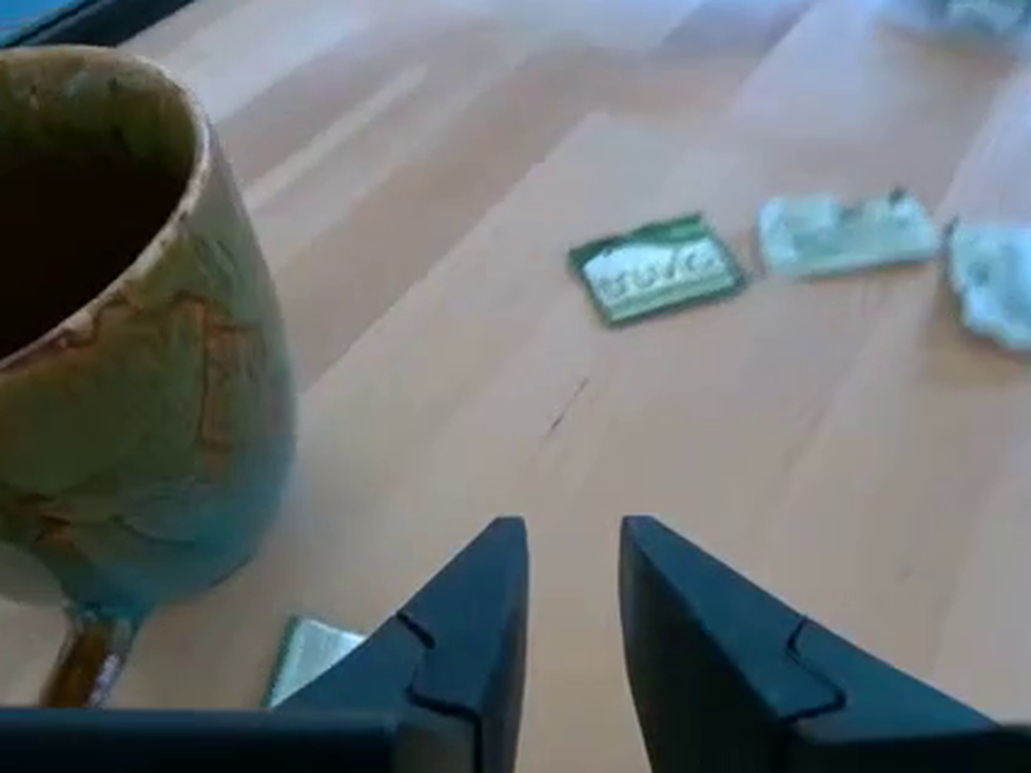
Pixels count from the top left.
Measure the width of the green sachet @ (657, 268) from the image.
My estimate is 2.1 in.
